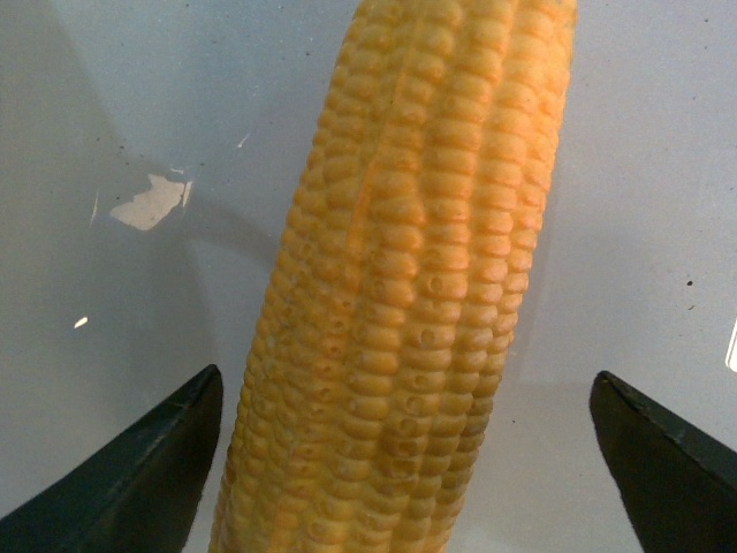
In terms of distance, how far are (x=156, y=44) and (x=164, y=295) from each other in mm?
62

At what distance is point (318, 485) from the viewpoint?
7.6 cm

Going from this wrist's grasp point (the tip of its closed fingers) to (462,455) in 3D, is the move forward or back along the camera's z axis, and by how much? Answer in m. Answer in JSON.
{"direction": "back", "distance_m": 0.020}

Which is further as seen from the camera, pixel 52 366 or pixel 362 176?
pixel 52 366

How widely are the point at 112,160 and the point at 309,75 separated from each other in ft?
0.178

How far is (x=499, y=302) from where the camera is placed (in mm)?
73

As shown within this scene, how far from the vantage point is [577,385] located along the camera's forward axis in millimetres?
121

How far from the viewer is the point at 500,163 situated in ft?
0.223

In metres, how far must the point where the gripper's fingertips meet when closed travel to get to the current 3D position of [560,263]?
0.050

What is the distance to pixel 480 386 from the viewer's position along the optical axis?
77mm

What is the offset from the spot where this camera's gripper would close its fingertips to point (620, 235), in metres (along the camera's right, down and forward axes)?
(0.054, -0.034, 0.012)

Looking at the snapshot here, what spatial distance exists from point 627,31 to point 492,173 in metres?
0.068

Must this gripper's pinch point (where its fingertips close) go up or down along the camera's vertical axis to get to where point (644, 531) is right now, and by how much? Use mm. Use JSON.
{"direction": "down", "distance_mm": 24}

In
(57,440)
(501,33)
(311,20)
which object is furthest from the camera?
(57,440)

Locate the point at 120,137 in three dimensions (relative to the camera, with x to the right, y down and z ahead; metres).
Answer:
(-0.062, -0.036, 0.114)

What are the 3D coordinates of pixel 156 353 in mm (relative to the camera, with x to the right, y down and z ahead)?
(-59, 20, 126)

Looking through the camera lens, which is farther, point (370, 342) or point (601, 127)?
point (601, 127)

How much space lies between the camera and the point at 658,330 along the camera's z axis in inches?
4.62

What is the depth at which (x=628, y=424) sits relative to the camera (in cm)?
8.8

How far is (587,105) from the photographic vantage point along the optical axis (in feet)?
0.351

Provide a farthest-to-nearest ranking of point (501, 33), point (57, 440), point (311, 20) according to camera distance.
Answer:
point (57, 440)
point (311, 20)
point (501, 33)

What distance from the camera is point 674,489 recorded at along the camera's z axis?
0.077 m

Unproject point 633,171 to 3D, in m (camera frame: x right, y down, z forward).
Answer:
(0.064, -0.027, 0.110)

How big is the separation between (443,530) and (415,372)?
35 mm

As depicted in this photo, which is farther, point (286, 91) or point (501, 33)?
point (286, 91)

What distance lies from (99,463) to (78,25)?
3.98 inches
